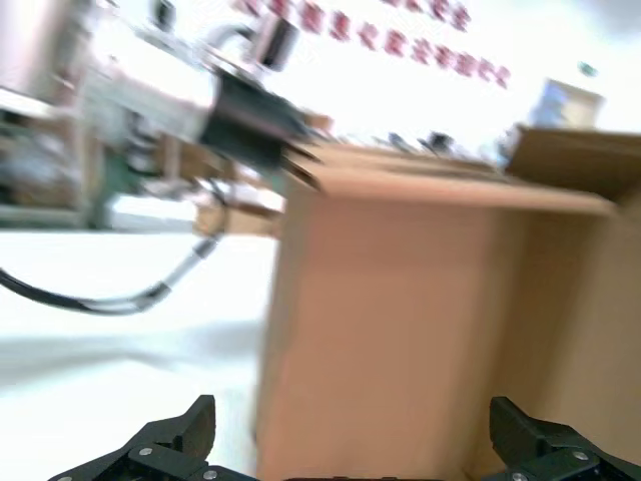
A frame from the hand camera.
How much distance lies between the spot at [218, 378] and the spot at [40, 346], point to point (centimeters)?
19.9 cm

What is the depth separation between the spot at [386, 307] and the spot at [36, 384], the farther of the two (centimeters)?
10.5 cm

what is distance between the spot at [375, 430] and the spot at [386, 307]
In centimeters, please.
11.2 cm

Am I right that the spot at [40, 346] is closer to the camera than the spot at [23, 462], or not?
no

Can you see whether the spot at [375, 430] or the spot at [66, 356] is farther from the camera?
the spot at [66, 356]

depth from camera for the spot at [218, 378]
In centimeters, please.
42.6 cm

